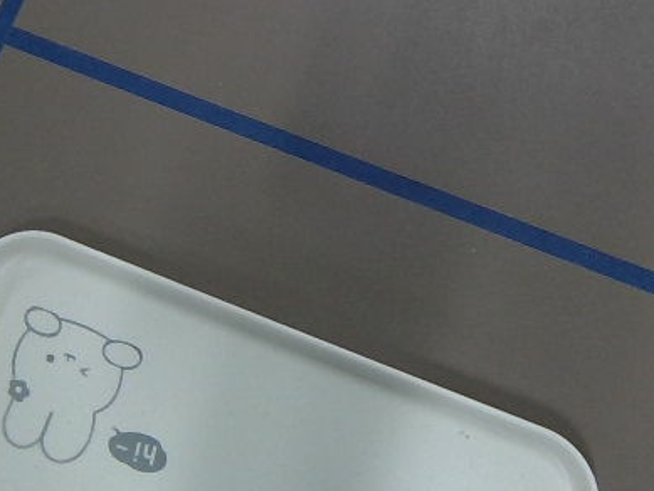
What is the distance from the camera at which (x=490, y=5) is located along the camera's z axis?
371 millimetres

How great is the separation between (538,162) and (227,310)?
164mm

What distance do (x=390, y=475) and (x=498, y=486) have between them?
4.9 centimetres

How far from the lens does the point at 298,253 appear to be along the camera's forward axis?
0.373 metres

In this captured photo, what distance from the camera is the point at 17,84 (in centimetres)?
38.6

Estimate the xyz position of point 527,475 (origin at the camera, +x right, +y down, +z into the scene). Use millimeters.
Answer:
(91, 104, 359)

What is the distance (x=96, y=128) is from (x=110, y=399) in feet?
0.426

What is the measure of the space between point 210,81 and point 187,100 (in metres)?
0.015

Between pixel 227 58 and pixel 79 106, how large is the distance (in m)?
0.077

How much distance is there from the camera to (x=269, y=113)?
377 millimetres

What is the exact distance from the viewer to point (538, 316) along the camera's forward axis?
364mm

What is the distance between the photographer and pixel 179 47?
0.381m

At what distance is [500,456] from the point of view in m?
0.361

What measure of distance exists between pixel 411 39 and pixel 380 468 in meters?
0.204

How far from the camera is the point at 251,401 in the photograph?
370mm

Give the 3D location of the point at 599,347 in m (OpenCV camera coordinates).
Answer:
(0.127, 0.047, 0.362)

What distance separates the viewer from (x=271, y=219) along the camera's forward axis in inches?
14.75

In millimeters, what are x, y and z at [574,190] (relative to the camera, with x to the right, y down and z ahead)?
(118, -26, 365)
